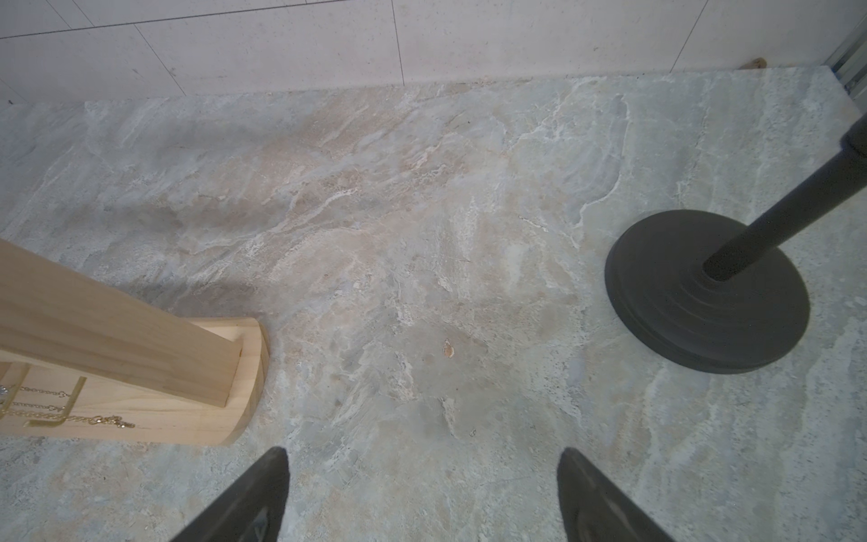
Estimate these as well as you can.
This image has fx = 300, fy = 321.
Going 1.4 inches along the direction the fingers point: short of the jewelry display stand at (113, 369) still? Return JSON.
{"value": true}
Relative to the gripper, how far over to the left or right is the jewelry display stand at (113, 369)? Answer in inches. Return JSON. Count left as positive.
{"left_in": 5.9}
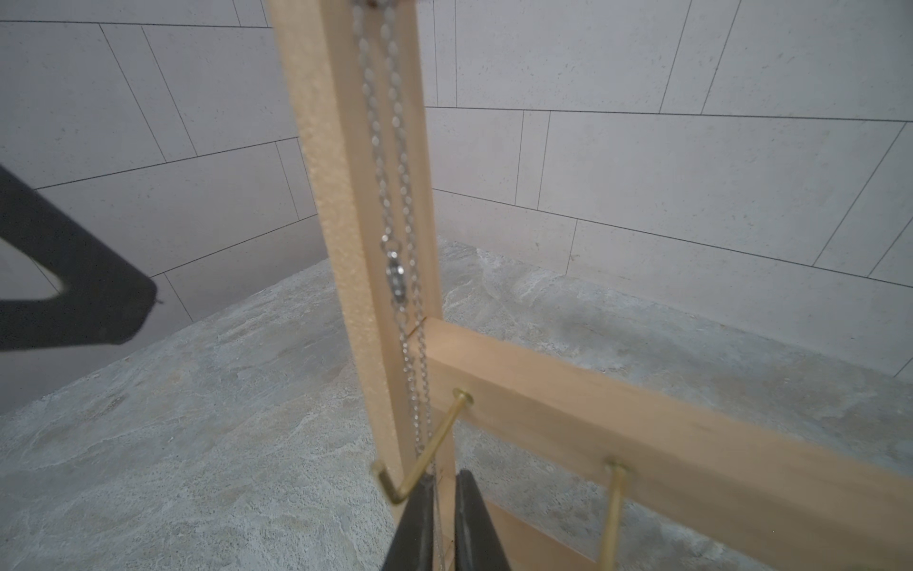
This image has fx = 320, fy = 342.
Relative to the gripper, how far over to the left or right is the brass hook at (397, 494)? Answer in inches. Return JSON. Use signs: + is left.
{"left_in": 0.4}
